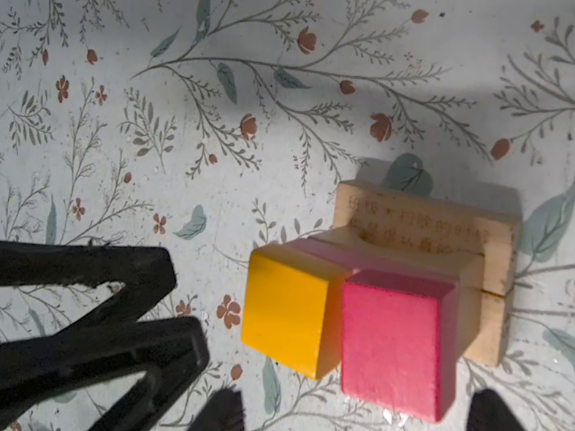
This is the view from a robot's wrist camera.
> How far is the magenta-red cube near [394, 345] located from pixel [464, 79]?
about 0.104 m
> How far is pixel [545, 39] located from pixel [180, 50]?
about 0.198 m
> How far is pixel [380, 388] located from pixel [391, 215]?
about 0.075 m
